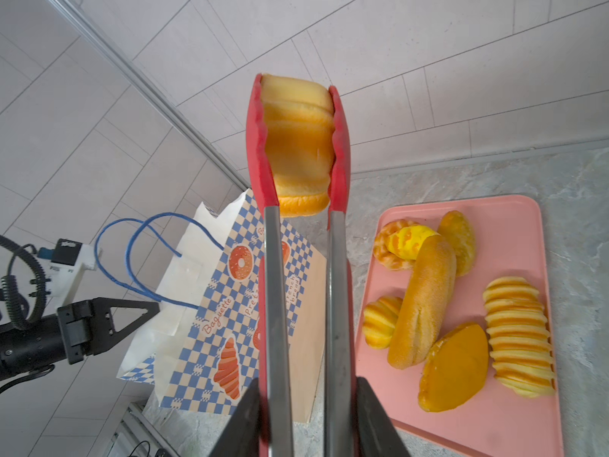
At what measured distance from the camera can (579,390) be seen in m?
0.291

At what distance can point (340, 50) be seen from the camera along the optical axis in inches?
19.55

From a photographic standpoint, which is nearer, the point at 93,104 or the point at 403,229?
the point at 403,229

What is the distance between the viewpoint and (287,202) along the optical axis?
0.136 meters

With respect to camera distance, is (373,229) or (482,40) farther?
(373,229)

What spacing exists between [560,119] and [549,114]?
0.020m

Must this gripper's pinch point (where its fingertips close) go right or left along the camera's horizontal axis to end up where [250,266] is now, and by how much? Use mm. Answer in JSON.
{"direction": "left", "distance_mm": 81}

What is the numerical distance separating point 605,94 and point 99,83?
3.366 ft

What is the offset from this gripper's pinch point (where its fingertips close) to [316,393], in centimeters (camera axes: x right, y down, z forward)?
(2.2, 22.7, 36.2)

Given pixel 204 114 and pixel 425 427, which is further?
pixel 204 114

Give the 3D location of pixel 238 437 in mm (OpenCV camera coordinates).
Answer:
(-17, 49, 62)

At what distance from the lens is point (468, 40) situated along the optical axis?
0.412 metres

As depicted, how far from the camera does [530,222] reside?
41.1 cm

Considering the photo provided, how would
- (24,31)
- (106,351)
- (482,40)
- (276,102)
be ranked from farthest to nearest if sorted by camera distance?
(24,31) → (482,40) → (106,351) → (276,102)

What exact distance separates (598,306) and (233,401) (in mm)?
491

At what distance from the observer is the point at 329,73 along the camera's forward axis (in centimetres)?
53.8

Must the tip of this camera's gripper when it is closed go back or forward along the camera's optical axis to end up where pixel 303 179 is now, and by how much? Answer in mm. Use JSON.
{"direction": "forward", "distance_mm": 42}

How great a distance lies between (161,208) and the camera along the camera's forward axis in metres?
0.791

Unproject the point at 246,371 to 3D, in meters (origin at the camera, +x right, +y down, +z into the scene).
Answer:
(-0.082, 0.188, 0.349)

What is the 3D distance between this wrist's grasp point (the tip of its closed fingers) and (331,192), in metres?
0.081

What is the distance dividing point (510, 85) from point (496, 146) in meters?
0.120

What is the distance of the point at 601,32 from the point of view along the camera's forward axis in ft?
1.156

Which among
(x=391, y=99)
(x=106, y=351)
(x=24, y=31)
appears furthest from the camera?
(x=24, y=31)

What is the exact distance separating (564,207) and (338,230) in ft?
1.632

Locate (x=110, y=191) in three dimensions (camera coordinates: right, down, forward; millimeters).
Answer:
(-513, -90, 695)

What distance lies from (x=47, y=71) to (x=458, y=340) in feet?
3.157

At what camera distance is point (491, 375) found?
1.113 feet
